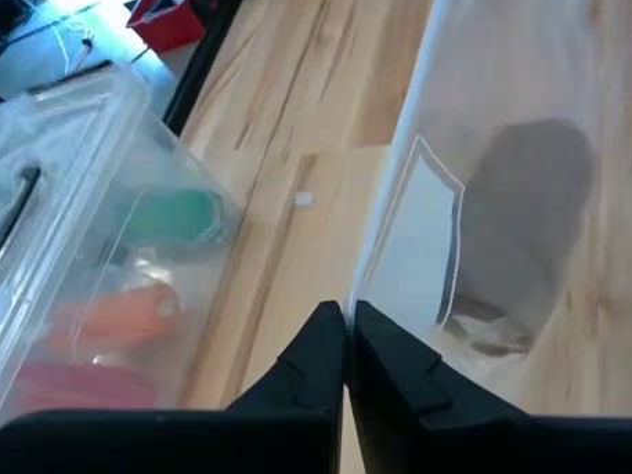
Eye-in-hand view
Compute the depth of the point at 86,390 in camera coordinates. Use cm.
~26.7 centimeters
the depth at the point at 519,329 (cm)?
~24.1 centimeters
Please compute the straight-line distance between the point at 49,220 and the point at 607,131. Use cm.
~34.2 centimeters
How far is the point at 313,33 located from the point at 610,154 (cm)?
~32.9 centimeters
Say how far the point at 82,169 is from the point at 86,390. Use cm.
~13.6 centimeters
